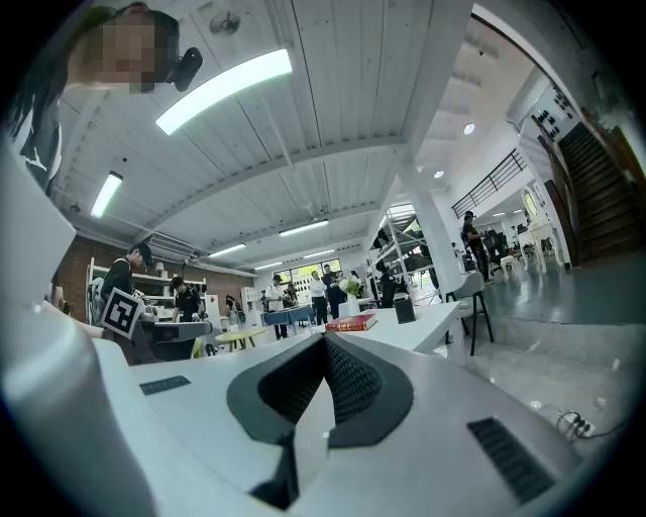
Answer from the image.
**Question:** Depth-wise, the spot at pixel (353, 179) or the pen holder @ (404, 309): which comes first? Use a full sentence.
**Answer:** From the camera's viewpoint, the closer of the spot at pixel (353, 179) and the pen holder @ (404, 309) is the pen holder @ (404, 309).

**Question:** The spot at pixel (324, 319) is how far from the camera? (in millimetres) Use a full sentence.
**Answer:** The range from the camera to the spot at pixel (324, 319) is 3935mm.

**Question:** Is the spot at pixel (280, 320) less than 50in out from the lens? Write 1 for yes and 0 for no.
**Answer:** 0

